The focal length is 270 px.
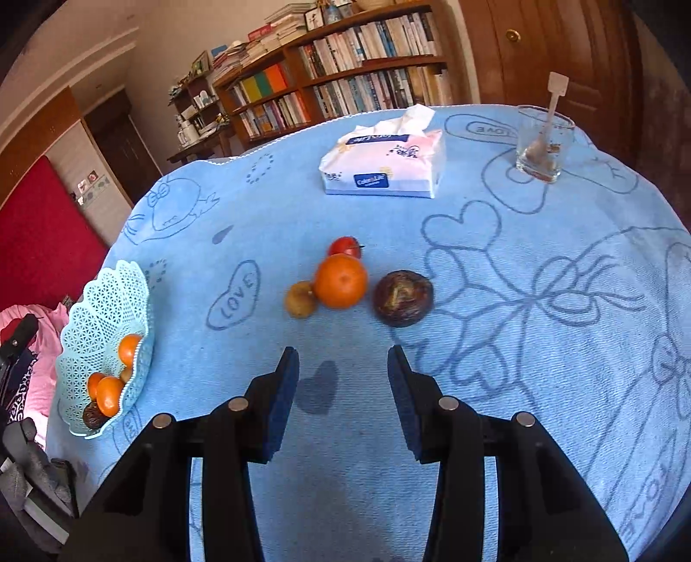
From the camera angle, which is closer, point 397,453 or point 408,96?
point 397,453

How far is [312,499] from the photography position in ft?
0.381

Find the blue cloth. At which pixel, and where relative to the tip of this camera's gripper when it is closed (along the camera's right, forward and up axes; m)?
(540, 368), offset (0.118, -0.007, -0.014)

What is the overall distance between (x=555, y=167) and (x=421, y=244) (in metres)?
0.197

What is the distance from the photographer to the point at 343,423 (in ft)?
0.473

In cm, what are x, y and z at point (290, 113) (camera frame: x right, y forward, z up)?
(-33.0, 138.8, 106.6)

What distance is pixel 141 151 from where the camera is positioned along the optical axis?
371.8 cm

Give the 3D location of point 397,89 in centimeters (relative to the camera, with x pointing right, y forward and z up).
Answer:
(24.9, 95.0, 88.8)

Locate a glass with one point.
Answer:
(542, 149)

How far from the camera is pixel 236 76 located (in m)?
1.232

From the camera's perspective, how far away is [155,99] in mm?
2328

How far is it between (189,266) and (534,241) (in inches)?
14.87

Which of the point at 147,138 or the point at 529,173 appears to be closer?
the point at 529,173

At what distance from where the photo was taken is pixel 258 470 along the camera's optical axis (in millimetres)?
134

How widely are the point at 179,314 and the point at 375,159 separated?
0.864ft

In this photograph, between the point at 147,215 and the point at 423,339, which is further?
the point at 147,215

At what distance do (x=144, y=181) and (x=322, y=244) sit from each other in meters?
5.772

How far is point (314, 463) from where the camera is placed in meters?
0.132

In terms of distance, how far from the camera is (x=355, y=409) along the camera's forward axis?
0.148 m
